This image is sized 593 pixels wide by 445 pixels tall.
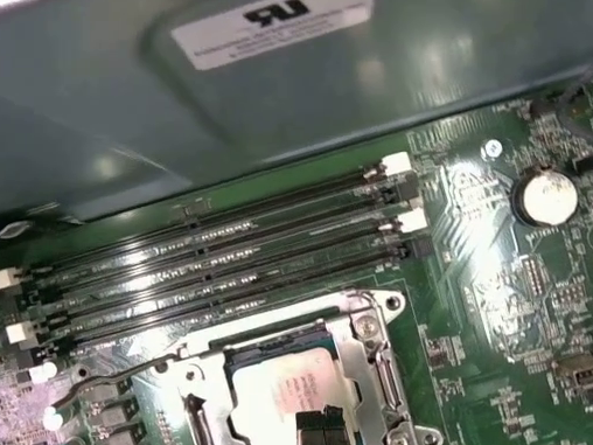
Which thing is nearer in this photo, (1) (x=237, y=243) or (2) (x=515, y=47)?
(2) (x=515, y=47)

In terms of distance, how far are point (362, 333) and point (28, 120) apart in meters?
0.129

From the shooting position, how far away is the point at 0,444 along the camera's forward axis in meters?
0.180

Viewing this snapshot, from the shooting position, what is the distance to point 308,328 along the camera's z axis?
0.176 meters

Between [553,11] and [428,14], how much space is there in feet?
0.129

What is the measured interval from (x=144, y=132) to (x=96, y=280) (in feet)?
0.313

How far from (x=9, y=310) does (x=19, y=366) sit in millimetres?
21

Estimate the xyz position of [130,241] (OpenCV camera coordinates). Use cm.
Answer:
(-6.5, 0.7, 17.9)

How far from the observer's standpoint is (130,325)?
179 millimetres

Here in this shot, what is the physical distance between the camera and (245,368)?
171mm

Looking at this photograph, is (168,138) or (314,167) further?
(314,167)

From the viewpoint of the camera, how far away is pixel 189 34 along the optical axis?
0.067 m

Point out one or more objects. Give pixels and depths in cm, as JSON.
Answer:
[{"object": "cpu", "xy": [276, 389], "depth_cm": 17.0}, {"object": "green motherboard", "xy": [504, 269], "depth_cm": 17.7}]

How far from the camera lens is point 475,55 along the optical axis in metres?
0.120

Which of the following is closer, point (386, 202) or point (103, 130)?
point (103, 130)

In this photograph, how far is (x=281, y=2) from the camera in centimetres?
6.6

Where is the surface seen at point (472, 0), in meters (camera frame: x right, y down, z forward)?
(0.032, -0.040, 0.085)

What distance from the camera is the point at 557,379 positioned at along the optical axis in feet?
0.576
